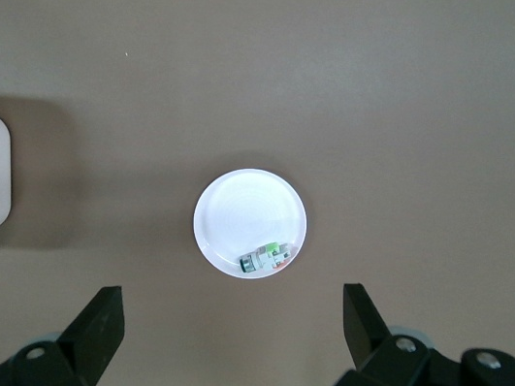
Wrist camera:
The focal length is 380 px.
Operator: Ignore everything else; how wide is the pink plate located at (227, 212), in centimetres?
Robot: 18 centimetres or so.
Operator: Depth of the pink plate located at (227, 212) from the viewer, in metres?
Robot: Depth: 0.62 metres.
